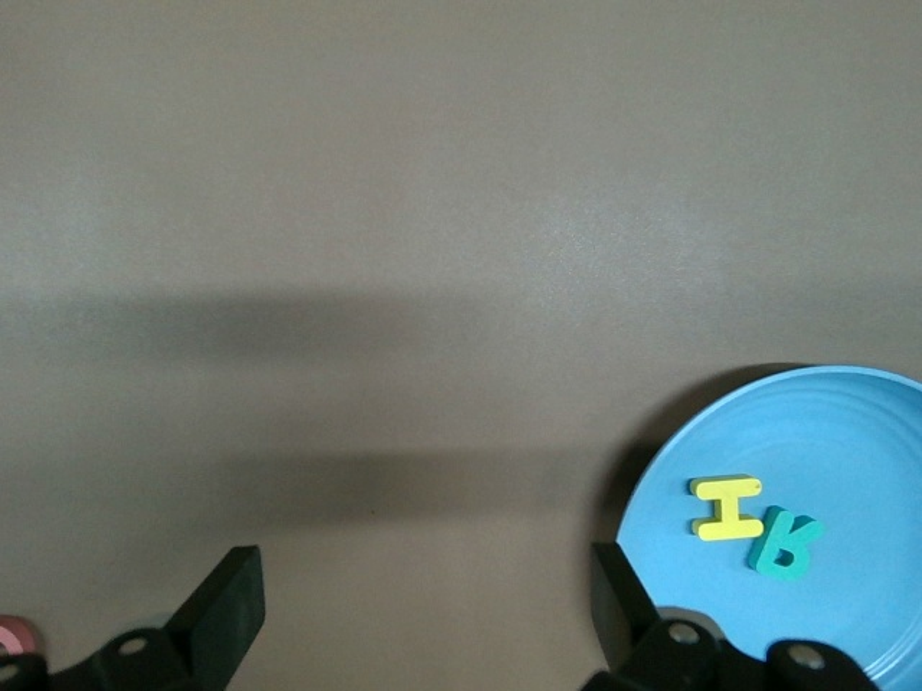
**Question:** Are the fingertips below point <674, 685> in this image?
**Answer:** no

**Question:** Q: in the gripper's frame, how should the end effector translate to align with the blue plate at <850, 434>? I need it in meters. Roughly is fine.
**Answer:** 0.20 to the right, then 0.01 up

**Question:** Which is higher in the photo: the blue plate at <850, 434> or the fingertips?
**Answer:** the blue plate at <850, 434>

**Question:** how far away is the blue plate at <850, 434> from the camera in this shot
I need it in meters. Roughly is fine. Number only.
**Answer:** 0.27

